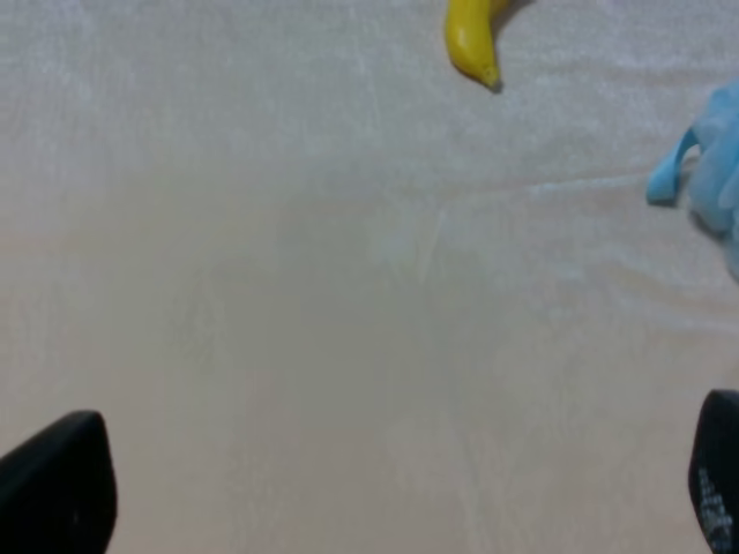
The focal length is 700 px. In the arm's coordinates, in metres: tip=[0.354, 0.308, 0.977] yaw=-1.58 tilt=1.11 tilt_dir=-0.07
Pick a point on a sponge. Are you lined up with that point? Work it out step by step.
Sponge: pixel (707, 173)
Spot straight below the gripper: below the picture
Offset right in the picture: about 0.226 m
Offset up in the picture: about 0.275 m
Picture right, in the arm's axes = (cos(yaw), sin(yaw)) = (cos(-1.58), sin(-1.58)) = (-0.009, -1.000)
Picture up, in the arm's axes = (-sin(yaw), cos(yaw)) = (1.000, -0.009)
Move = offset right * picture right + offset up * picture up = 0.226 * (-0.009, -1.000) + 0.275 * (1.000, -0.009) = (0.273, -0.228) m
Goal = tip + move = (0.354, 0.308) + (0.273, -0.228) = (0.627, 0.080) m
Distance to move = sqrt(0.273^2 + (-0.228)^2) = 0.356 m
Lined up (within 0.02 m)? 0.356 >= 0.02, so no
